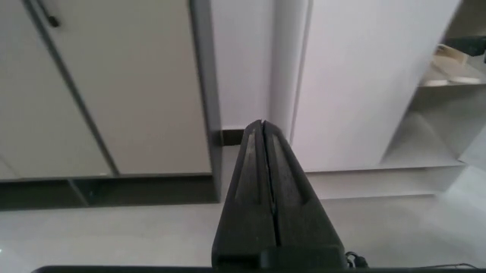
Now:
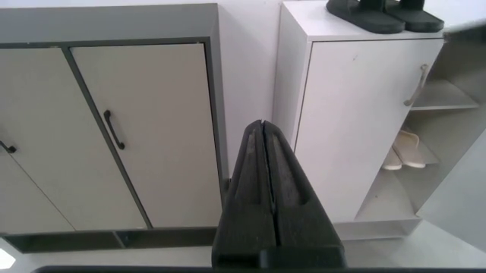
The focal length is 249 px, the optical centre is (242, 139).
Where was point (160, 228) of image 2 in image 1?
[130, 175]
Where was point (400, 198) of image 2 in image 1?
[435, 143]
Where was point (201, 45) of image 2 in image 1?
out of view
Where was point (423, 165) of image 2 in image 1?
[477, 80]
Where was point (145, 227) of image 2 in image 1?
[109, 173]
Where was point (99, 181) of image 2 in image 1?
[37, 95]
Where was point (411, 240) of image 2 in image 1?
[447, 198]
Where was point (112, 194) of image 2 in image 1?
[57, 118]
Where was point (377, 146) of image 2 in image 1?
[421, 35]
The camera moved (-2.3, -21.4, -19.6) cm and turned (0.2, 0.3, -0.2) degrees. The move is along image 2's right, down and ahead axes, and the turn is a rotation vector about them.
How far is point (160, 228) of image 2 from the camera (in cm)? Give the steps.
In image 1: (130, 175)
Lens distortion: small
With the camera's turn undone = (130, 175) rotated by (-0.2, -0.3, 0.2) degrees = (128, 176)
Disparity in y = 176 - 228 = -52 px
Pixels from centre = 176 - 139 = 37 px
Depth = (focal length * move down - pixels from centre * move ahead) / disparity = (249 * (-21.4) - 37 * (-19.6)) / (-52) = (-5328.6 - (-725.2)) / (-52) = -4603.4 / (-52) = 88.5 cm
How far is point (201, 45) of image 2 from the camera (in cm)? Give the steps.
In image 1: out of view, so can't triangulate
Depth by eye: about 49.5 cm
